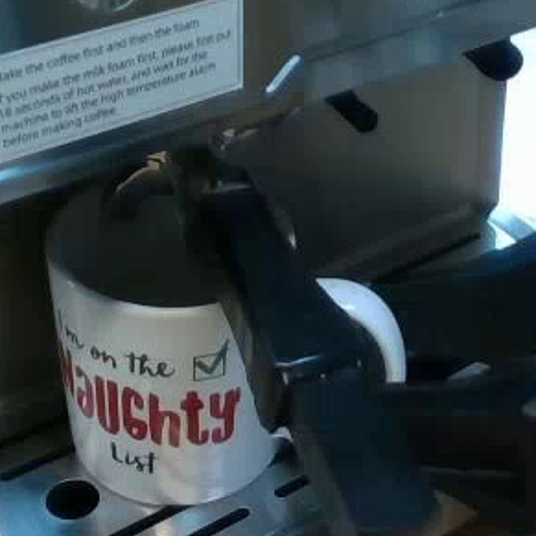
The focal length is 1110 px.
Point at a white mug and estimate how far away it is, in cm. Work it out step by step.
Position in the image: (168, 431)
Edge pixels: (74, 201), (200, 501)
Apparent size = √((200 - 74)² + (501 - 201)²) = 325 px
Real size ≈ 11.3 cm
Depth = focal length · real size / apparent size = 1110 · 11.3 / 325 = 38.6 cm
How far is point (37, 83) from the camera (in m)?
0.232
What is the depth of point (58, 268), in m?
0.354
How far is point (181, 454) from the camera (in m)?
0.381
